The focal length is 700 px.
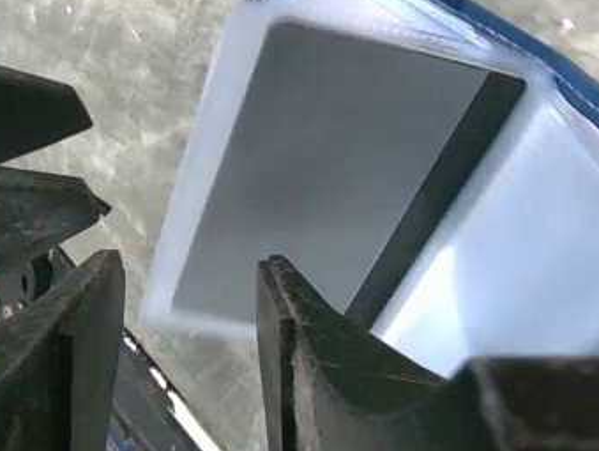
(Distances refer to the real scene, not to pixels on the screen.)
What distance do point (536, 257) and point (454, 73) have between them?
0.140 feet

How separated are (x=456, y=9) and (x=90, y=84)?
168 millimetres

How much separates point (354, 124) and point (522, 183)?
1.50 inches

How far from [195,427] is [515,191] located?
7.04 inches

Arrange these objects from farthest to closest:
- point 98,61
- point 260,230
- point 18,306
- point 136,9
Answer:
point 18,306 > point 98,61 > point 136,9 > point 260,230

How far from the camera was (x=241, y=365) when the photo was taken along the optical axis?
0.248 m

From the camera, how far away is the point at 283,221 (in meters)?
0.152

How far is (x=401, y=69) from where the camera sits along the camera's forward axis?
0.435ft

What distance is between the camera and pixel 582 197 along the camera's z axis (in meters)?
0.140

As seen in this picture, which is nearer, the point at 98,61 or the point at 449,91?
the point at 449,91

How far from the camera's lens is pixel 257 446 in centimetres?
25.4

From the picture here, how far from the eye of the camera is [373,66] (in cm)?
13.0

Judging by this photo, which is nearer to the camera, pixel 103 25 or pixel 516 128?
pixel 516 128

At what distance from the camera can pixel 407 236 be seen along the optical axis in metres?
0.166

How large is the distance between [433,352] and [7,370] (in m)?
0.118

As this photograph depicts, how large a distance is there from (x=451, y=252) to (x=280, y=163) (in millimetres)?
49

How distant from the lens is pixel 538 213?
14.8 centimetres

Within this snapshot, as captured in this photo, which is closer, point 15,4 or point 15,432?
point 15,432

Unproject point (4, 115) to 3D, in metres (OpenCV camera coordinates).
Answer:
(-0.079, -0.029, 0.178)

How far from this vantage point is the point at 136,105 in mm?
254

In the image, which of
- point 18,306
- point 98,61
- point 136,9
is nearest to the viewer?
point 136,9

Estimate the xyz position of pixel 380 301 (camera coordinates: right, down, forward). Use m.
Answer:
(0.020, 0.019, 0.182)

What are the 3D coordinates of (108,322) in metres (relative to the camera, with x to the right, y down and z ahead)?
(-0.034, 0.017, 0.120)
